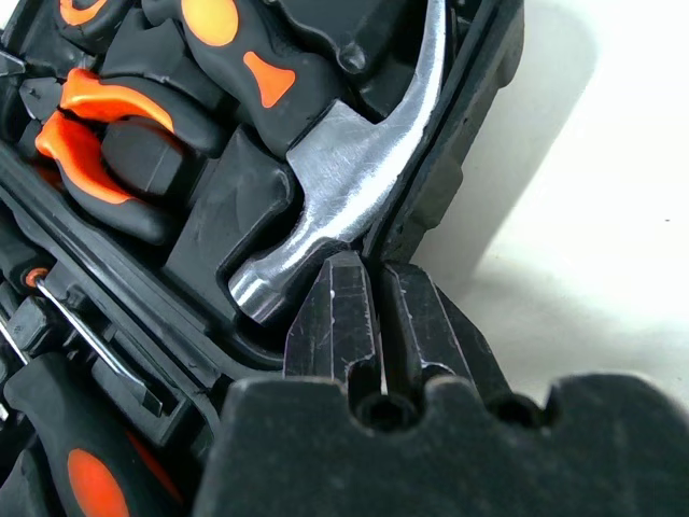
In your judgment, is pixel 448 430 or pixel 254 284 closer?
pixel 448 430

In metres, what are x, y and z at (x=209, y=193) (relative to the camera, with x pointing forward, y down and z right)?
(0.131, -0.020, -0.040)

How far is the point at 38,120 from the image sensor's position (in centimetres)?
19.1

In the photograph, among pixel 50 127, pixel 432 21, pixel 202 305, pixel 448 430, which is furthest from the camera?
pixel 50 127

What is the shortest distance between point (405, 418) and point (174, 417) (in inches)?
3.55

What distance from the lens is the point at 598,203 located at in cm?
11.5

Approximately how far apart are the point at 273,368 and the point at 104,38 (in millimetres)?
157

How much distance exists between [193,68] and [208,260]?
0.225ft

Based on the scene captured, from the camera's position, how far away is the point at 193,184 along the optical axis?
147 mm

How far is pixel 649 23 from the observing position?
0.115m

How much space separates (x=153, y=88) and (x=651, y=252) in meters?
0.162

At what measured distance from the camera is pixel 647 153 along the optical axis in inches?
4.42

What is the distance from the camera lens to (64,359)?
0.509ft

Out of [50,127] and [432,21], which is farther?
[50,127]

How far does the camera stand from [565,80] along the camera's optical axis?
12.3cm

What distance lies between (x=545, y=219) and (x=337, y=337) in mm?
82

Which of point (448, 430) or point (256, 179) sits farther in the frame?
point (256, 179)

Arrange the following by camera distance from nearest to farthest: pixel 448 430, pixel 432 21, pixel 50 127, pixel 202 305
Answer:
pixel 448 430 → pixel 432 21 → pixel 202 305 → pixel 50 127

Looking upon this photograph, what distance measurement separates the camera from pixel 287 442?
52 millimetres

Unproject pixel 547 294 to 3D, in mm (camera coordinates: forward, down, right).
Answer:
(117, 10, 57)

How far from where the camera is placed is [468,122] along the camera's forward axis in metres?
0.103

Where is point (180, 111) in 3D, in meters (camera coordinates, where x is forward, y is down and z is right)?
(0.142, -0.049, -0.054)

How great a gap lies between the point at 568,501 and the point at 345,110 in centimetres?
9.6
